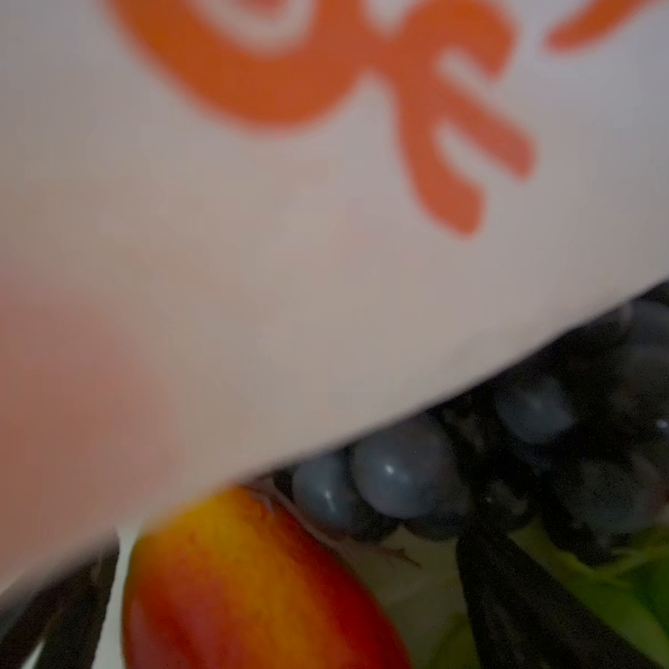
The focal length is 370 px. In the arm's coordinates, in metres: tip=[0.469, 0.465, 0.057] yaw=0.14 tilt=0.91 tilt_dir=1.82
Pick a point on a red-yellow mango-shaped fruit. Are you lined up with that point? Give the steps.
Red-yellow mango-shaped fruit: pixel (250, 597)
Where the gripper would land if it went straight down: (290, 540)
Gap right in the image: about -0.005 m
Gap up in the image: about -0.008 m
Image right, in the arm's axes = (cos(yaw), sin(yaw)) = (cos(0.14), sin(0.14)) = (0.990, 0.140)
Image up, in the arm's axes = (-sin(yaw), cos(yaw)) = (-0.140, 0.990)
Move = gap right * image right + gap up * image up = -0.005 * (0.990, 0.140) + (-0.008) * (-0.140, 0.990) = (-0.004, -0.009) m
Goal = tip + move = (0.469, 0.465) + (-0.004, -0.009) = (0.465, 0.456) m
Distance to move = sqrt((-0.004)^2 + (-0.009)^2) = 0.010 m
Lined up (within 0.02 m)? 0.010 < 0.02, so yes
